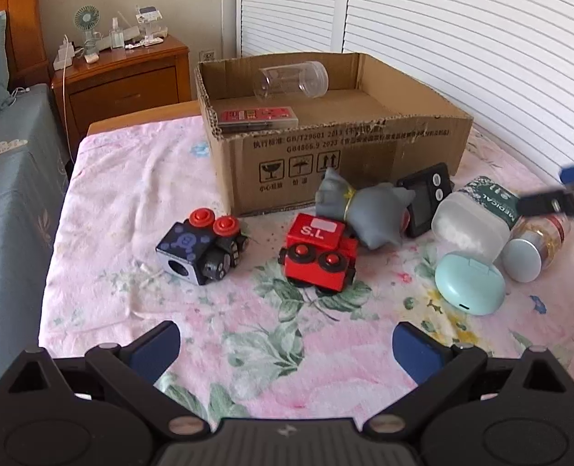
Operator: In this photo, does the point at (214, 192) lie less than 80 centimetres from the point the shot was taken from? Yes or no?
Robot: Yes.
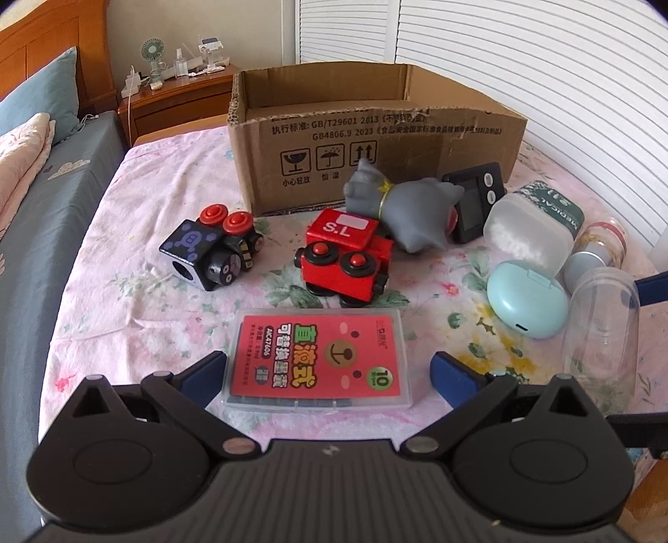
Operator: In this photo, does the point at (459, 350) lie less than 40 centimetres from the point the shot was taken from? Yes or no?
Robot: Yes.
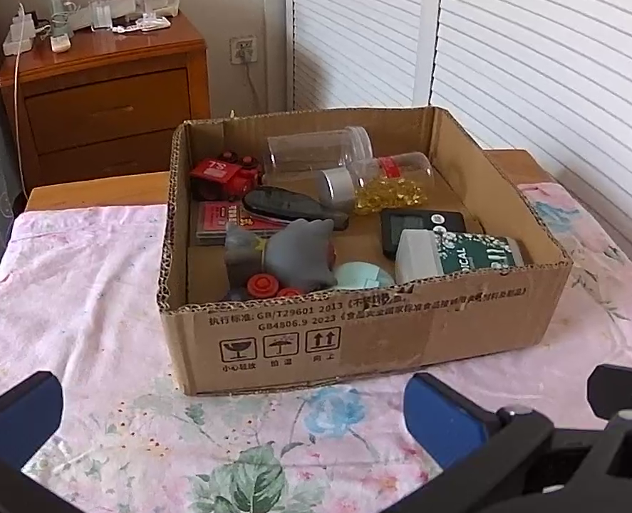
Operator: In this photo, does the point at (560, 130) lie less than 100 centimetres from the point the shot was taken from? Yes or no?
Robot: Yes.
